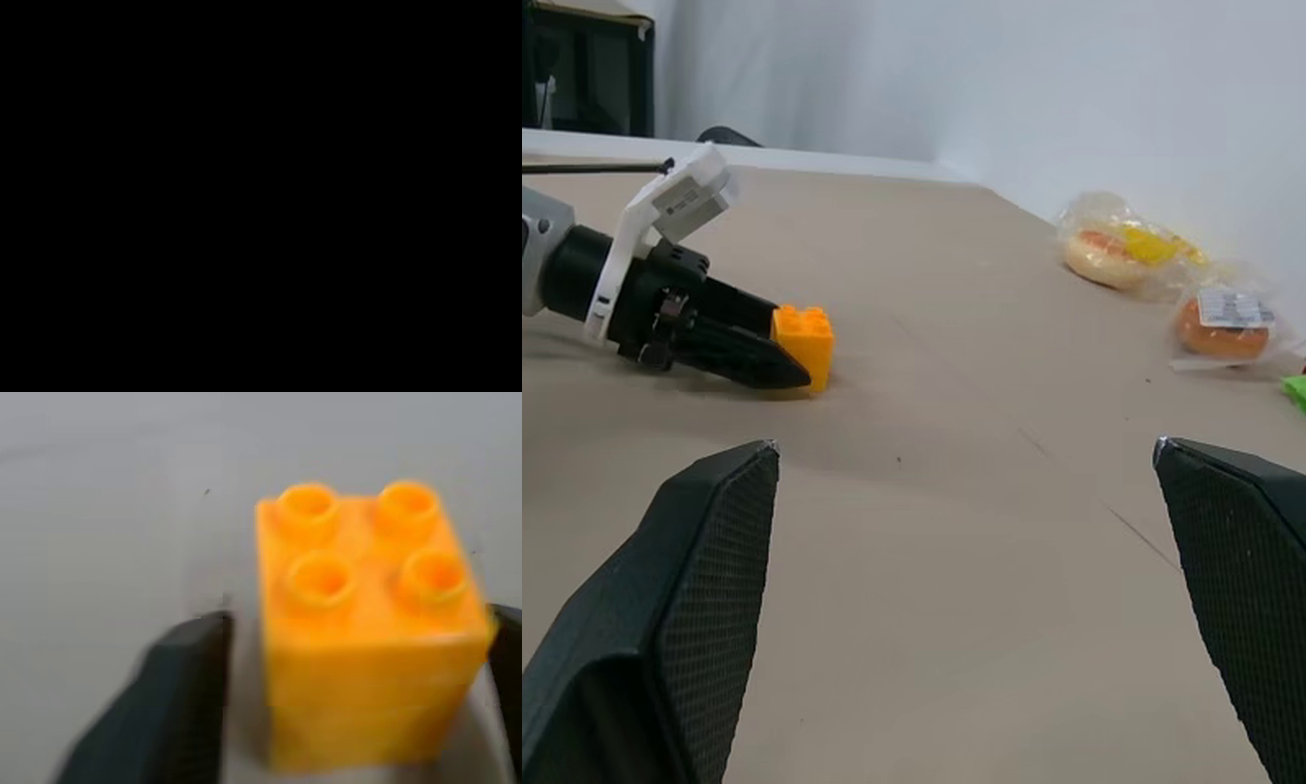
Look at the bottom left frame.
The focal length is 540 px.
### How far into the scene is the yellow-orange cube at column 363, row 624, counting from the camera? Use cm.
7

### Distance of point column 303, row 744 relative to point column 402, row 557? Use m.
0.04

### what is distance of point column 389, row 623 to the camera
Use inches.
3

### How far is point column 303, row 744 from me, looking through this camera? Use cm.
9

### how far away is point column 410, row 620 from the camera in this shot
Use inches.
3

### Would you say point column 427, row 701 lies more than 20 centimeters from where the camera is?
nope

